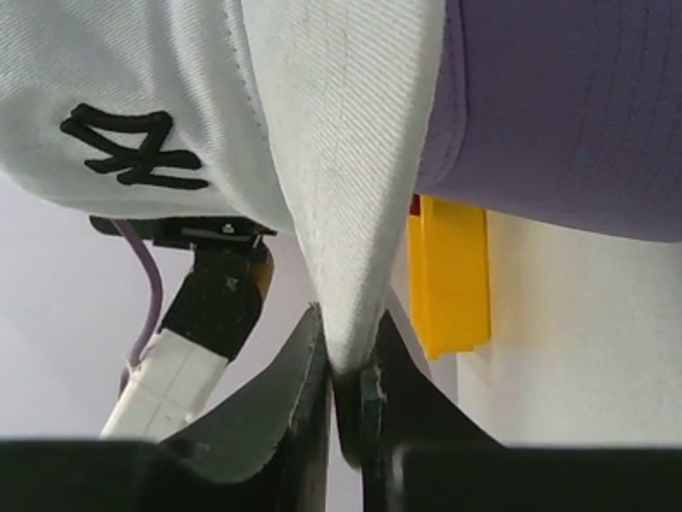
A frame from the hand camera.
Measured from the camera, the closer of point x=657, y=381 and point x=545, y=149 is point x=545, y=149.
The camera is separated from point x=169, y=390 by 48.7 cm.
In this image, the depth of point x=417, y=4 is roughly 8.5 cm.
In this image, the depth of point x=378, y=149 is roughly 9.7 cm.
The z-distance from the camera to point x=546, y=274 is 42.0 cm.
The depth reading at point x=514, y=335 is 53.1 cm.
